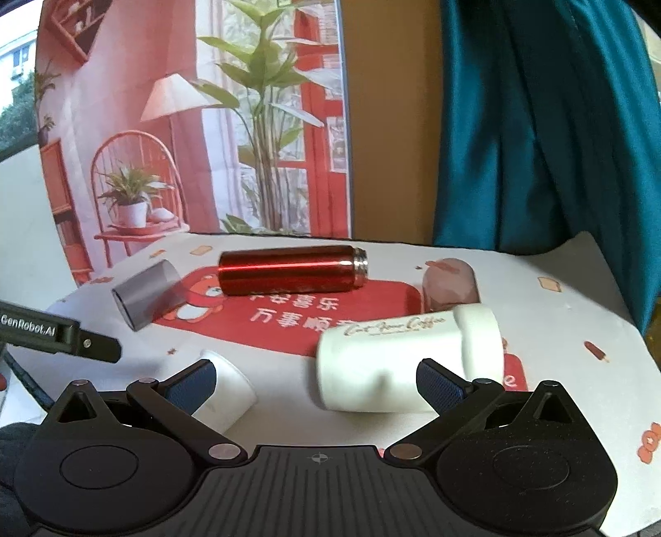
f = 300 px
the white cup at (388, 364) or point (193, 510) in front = point (193, 510)
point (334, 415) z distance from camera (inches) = 9.7
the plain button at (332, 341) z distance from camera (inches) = not in the image
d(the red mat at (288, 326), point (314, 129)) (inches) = 22.2
